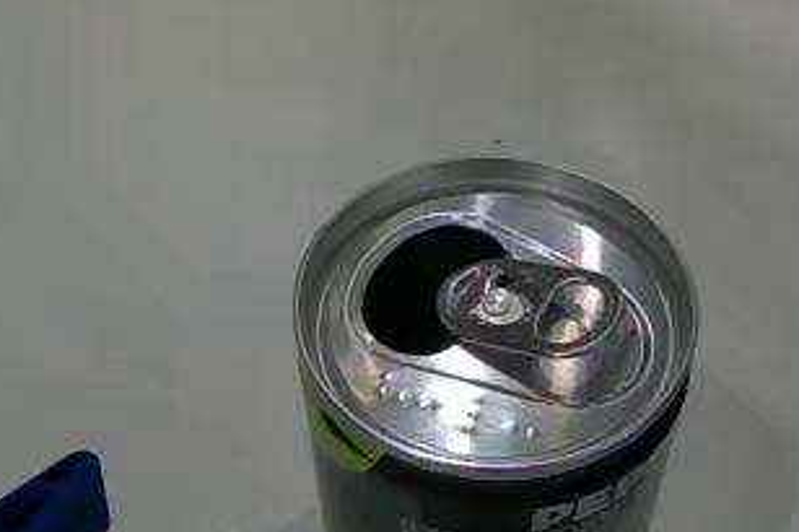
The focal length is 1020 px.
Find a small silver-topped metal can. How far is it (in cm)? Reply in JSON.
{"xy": [494, 408], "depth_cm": 12.4}
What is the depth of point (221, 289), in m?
0.266
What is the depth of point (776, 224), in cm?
28.8
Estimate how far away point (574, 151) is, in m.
0.308
